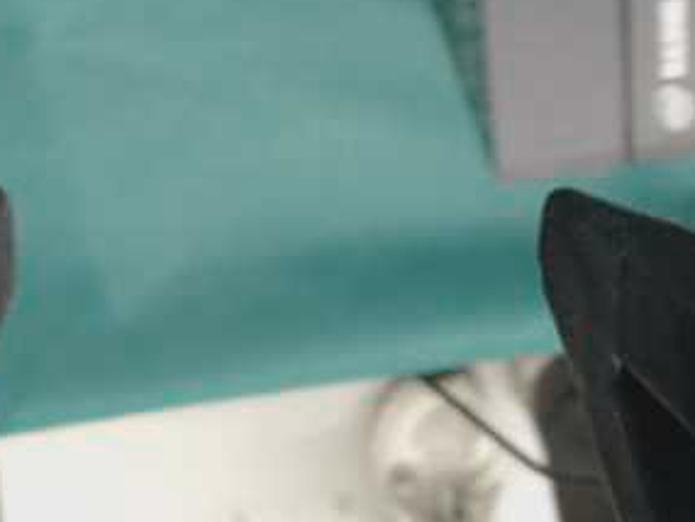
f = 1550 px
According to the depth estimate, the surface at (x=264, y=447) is 5.0 ft from the camera.
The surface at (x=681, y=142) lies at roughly 1.2 ft from the camera.
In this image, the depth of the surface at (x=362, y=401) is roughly 4.9 ft.
